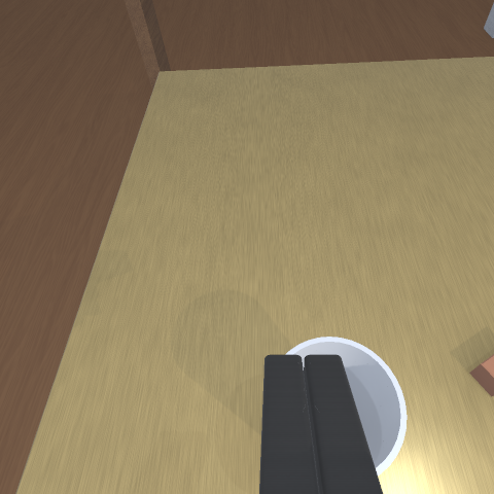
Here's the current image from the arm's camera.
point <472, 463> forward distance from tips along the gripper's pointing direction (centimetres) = 9.0
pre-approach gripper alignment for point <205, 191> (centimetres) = 9.1 left / 1.3 up
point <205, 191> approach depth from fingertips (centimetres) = 32.1
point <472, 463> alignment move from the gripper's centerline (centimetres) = 13.0 right / 14.3 down
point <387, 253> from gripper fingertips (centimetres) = 26.5
